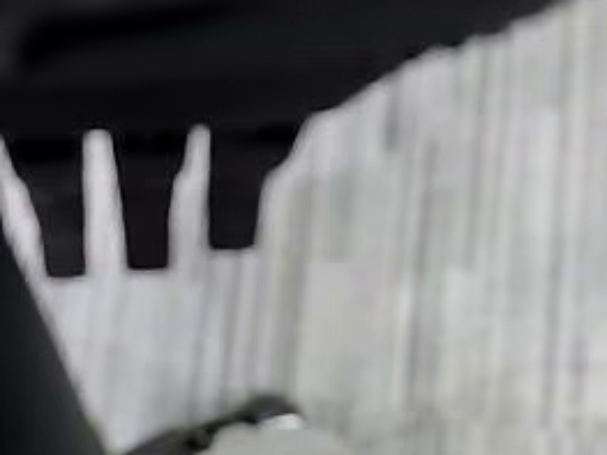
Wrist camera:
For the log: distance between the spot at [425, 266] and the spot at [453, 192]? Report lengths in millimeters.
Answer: My estimate is 79 mm.
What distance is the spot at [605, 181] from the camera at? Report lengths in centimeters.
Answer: Its depth is about 77 cm.
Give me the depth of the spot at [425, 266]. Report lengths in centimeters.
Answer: I'd say 72 cm.
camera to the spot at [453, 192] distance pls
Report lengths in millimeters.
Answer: That's 735 mm.
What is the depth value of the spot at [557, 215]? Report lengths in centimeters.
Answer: I'd estimate 75 cm.
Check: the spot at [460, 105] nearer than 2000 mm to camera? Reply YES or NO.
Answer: YES
